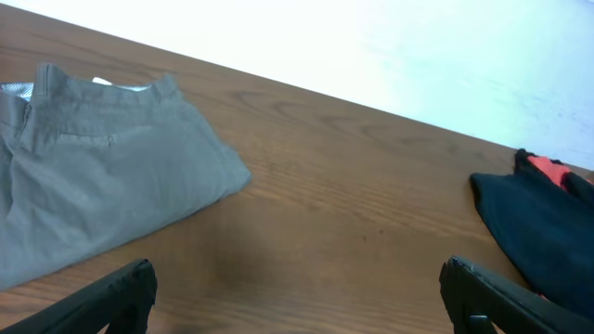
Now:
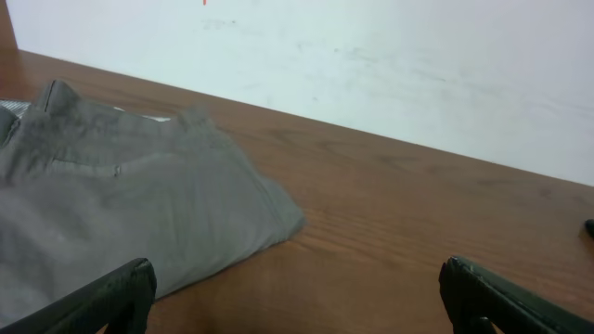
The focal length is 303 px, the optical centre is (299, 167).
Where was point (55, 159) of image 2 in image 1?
[61, 132]
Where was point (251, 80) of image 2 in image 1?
[214, 42]
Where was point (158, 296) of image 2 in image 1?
[151, 231]
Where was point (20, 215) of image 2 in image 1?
[53, 181]
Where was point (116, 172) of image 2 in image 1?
[109, 142]
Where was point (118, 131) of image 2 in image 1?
[104, 103]
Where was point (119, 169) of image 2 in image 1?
[111, 139]
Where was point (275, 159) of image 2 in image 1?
[234, 122]
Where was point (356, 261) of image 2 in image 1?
[288, 205]
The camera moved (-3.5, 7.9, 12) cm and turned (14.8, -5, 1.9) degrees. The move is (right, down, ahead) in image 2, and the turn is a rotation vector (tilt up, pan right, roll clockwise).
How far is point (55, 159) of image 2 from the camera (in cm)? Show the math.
In image 1: (61, 132)
Lens distortion: small
With the camera's turn undone = (61, 132) rotated by (-14.8, 5, -1.9) degrees = (100, 218)
Disparity in y = 218 − 159 = 59 px
Pixels from centre = 218 − 167 = 51 px
Depth = (focal length × move down − pixels from centre × move ahead) / disparity = (303 × 7.9 − 51 × 12) / 59 = (2393.7 − 612) / 59 = 1781.7 / 59 = 30.2 cm
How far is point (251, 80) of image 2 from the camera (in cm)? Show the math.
In image 1: (214, 42)
Lens distortion: small
With the camera's turn undone = (214, 42) rotated by (-14.8, 5, -1.9) degrees = (244, 130)
Disparity in y = 130 − 80 = 50 px
Pixels from centre = 130 − 167 = -37 px
Depth = (focal length × move down − pixels from centre × move ahead) / disparity = (303 × 7.9 − (-37) × 12) / 50 = (2393.7 − (-444)) / 50 = 2837.7 / 50 = 56.8 cm
